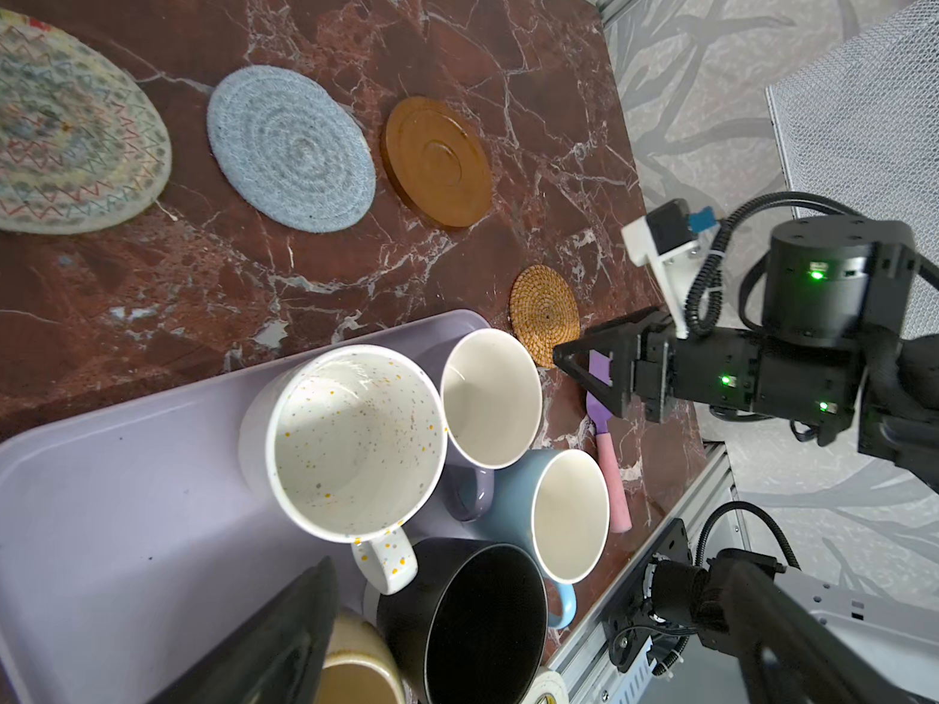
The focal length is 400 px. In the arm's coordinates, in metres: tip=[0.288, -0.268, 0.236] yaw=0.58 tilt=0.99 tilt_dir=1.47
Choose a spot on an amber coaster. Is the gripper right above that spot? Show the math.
Amber coaster: at (430, 145)
Where the gripper would land: (327, 528)
Gap right in the image ≈ 0.081 m
Gap up in the image ≈ 0.285 m
Image right, in the arm's axes = (cos(yaw), sin(yaw)) = (cos(0.58), sin(0.58)) = (0.836, 0.548)
Image up, in the arm's axes = (-sin(yaw), cos(yaw)) = (-0.548, 0.836)
Move = gap right · image right + gap up · image up = 0.081 · (0.836, 0.548) + 0.285 · (-0.548, 0.836) = (-0.088, 0.283) m
Target = tip + move = (0.288, -0.268) + (-0.088, 0.283) = (0.200, 0.015) m
Length of the move = √((-0.088)² + 0.283²) = 0.296 m
Lined up (within 0.02 m)? 0.296 ≥ 0.02, so no
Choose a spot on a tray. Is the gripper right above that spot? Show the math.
Tray: at (122, 551)
Where the gripper would land: (327, 528)
Gap right in the image ≈ -0.065 m
Gap up in the image ≈ -0.012 m
Image right, in the arm's axes = (cos(yaw), sin(yaw)) = (cos(0.58), sin(0.58)) = (0.836, 0.548)
Image up, in the arm's axes = (-sin(yaw), cos(yaw)) = (-0.548, 0.836)
Move = gap right · image right + gap up · image up = -0.065 · (0.836, 0.548) + (-0.012) · (-0.548, 0.836) = (-0.048, -0.046) m
Target = tip + move = (0.288, -0.268) + (-0.048, -0.046) = (0.240, -0.314) m
Length of the move = √((-0.048)² + (-0.046)²) = 0.066 m
Lined up (within 0.02 m)? 0.066 ≥ 0.02, so no
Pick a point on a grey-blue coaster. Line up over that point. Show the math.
Grey-blue coaster: at (290, 148)
Where the gripper would land: (327, 528)
Gap right in the image ≈ -0.023 m
Gap up in the image ≈ 0.226 m
Image right, in the arm's axes = (cos(yaw), sin(yaw)) = (cos(0.58), sin(0.58)) = (0.836, 0.548)
Image up, in the arm's axes = (-sin(yaw), cos(yaw)) = (-0.548, 0.836)
Move = gap right · image right + gap up · image up = -0.023 · (0.836, 0.548) + 0.226 · (-0.548, 0.836) = (-0.143, 0.176) m
Target = tip + move = (0.288, -0.268) + (-0.143, 0.176) = (0.145, -0.092) m
Length of the move = √((-0.143)² + 0.176²) = 0.227 m
Already lined up (within 0.02 m)? 0.227 ≥ 0.02, so no
